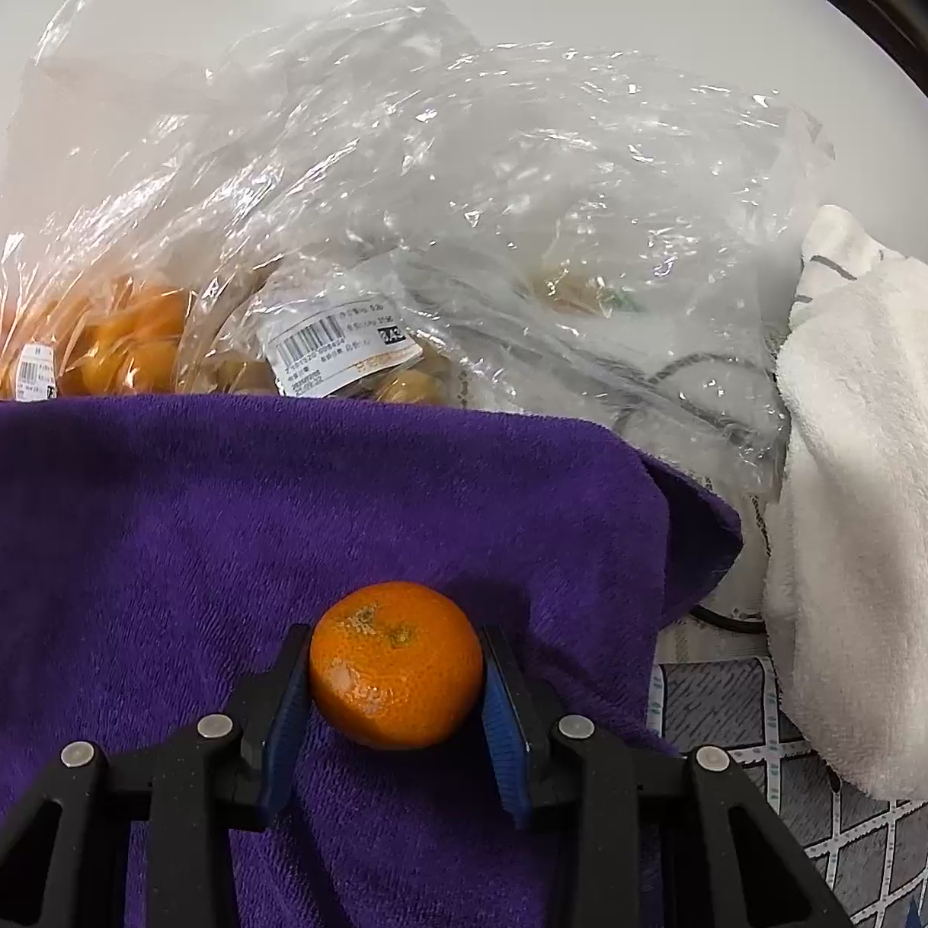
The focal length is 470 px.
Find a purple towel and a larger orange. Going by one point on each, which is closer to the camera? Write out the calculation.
Purple towel: at (82, 569), depth ≈ 15.1 cm
Larger orange: at (395, 654), depth ≈ 9.7 cm
Depths: 9.7 < 15.1
Answer: larger orange
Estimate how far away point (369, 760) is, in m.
0.113
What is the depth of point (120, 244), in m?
0.188
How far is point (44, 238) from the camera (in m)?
0.178
